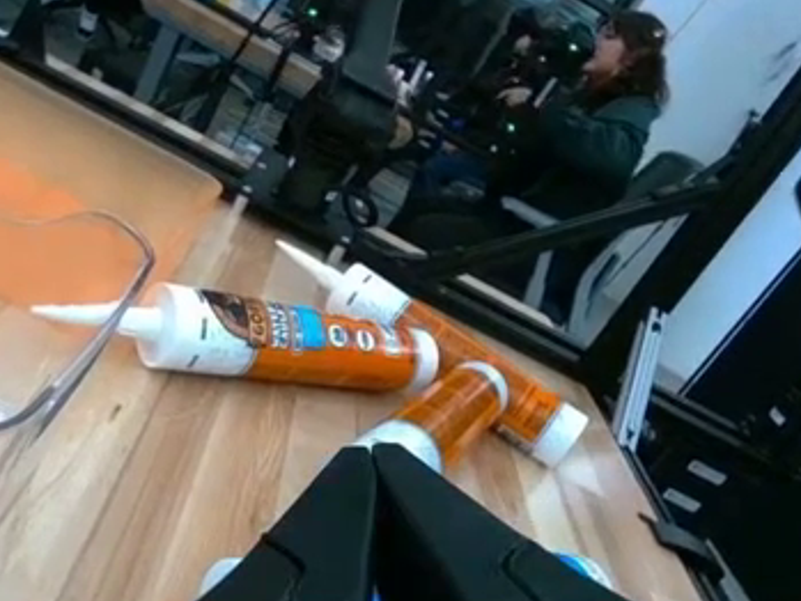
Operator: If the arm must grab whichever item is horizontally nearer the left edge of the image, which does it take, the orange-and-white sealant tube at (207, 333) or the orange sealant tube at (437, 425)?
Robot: The orange-and-white sealant tube
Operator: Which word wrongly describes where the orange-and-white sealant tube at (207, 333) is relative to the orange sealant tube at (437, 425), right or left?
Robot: Right
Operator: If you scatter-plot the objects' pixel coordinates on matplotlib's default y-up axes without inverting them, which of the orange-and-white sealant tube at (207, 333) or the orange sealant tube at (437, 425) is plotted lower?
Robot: The orange-and-white sealant tube
